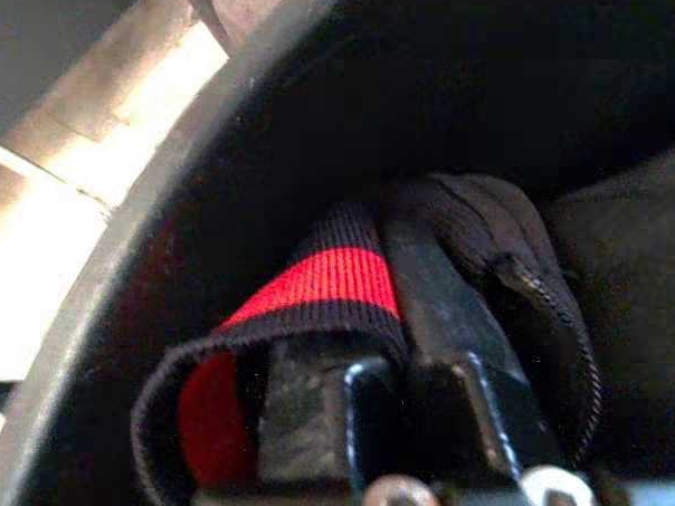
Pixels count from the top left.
pixel (661, 504) z distance from camera = 6.0 centimetres
pixel (354, 238) distance from viewpoint = 6.9 centimetres
depth of pixel (122, 275) = 6.1 centimetres
pixel (126, 207) depth from viewpoint = 6.2 centimetres
camera depth of pixel (215, 92) = 6.3 centimetres
depth to pixel (214, 95) = 6.3 centimetres
camera range to pixel (433, 275) = 6.5 centimetres
